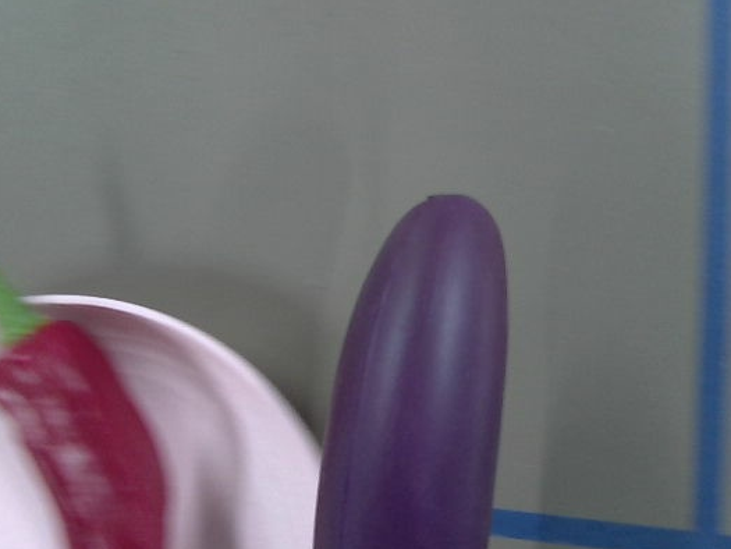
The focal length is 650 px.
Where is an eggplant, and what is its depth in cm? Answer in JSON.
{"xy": [410, 454], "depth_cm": 12.9}
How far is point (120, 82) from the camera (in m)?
0.262
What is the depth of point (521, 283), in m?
0.241
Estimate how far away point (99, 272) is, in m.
0.259
